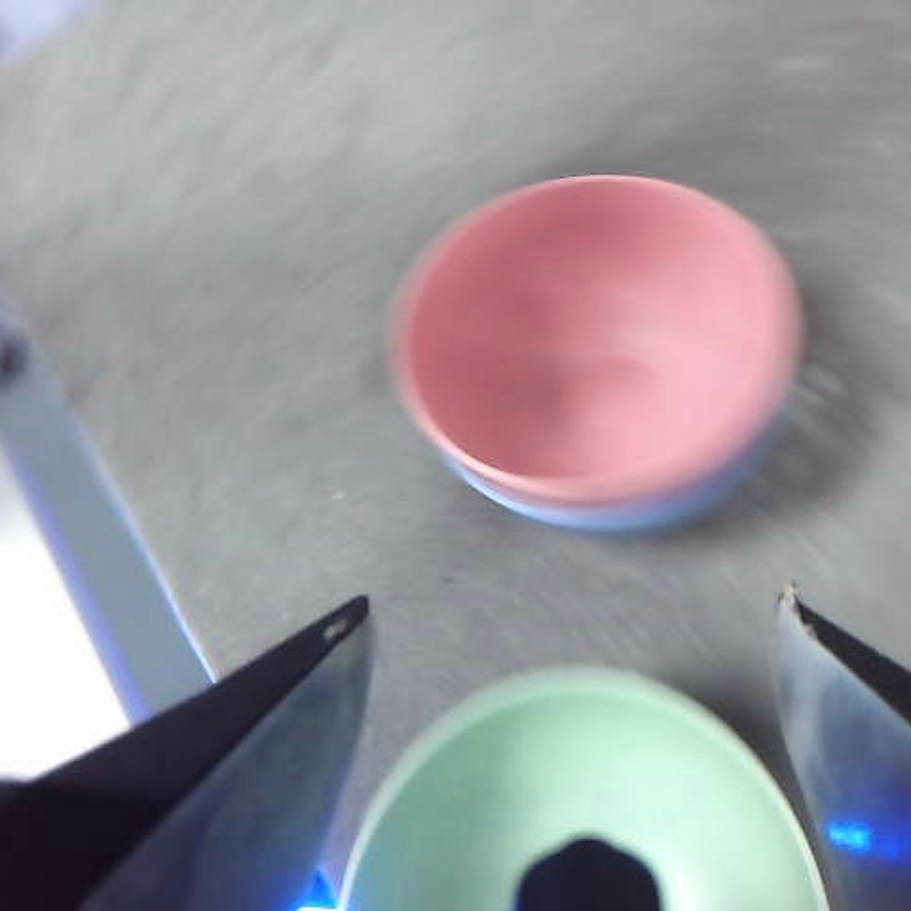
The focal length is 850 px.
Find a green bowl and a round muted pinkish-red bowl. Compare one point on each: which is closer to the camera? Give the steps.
Green bowl: pixel (553, 758), depth ~ 31.9 cm
Round muted pinkish-red bowl: pixel (600, 333), depth ~ 39.6 cm
Compare the depths: 31.9 < 39.6
Answer: green bowl
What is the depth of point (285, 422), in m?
0.430
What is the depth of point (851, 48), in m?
0.470
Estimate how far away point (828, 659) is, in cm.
10.8
